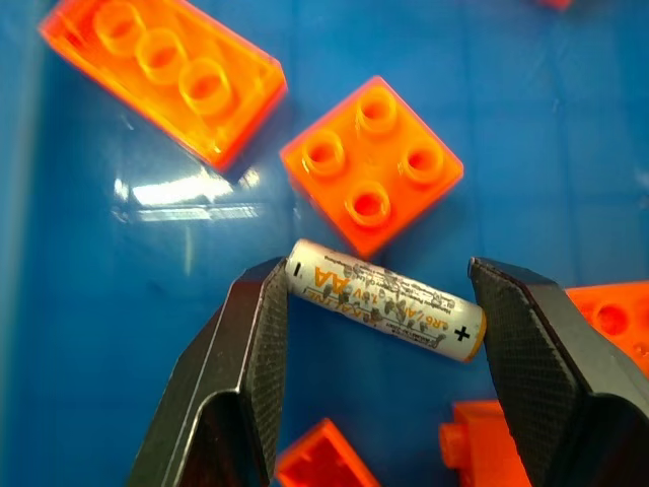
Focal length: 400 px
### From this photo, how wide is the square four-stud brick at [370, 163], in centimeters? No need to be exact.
3

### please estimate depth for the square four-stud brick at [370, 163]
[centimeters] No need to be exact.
10

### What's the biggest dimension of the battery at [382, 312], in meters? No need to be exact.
0.05

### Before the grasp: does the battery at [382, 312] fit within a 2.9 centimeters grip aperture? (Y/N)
Y

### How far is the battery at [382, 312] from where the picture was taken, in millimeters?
95

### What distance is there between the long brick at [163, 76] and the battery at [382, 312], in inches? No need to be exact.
3

